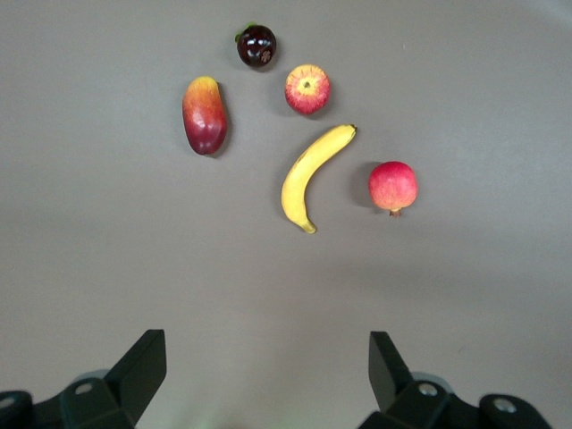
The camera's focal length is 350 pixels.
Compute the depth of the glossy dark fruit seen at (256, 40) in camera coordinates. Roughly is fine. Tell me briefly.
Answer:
The depth is 51 cm.
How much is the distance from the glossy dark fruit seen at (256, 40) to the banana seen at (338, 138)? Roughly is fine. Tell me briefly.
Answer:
Roughly 19 cm in a straight line.
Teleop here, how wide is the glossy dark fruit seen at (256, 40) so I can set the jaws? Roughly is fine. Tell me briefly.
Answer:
Roughly 6 cm.
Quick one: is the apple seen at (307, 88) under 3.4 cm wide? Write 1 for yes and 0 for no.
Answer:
0
